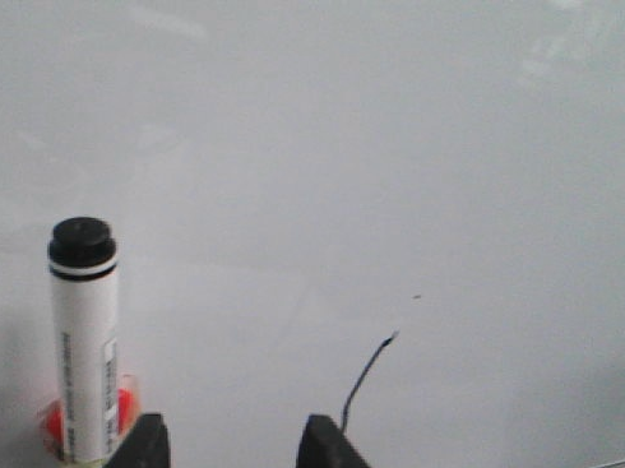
Q: Tell me how wide the white marker at (82, 245) is.
A: about 0.6 inches
Q: The white marker at (82, 245) is how far from the camera?
A: about 5.4 inches
